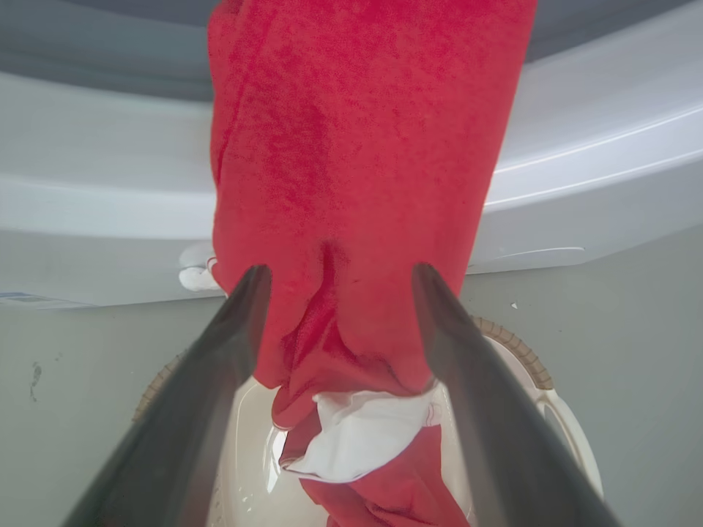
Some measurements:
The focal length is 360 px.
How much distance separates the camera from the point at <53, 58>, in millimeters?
The point at <53, 58> sits about 106 millimeters away.

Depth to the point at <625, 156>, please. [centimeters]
Maybe 16.4 centimeters.

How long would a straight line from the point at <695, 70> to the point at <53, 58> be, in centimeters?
approx 21.9 centimeters

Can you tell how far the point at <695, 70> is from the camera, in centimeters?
It's roughly 12.4 centimeters from the lens.

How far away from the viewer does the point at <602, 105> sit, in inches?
5.6 inches, roughly.

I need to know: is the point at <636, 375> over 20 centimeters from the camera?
yep

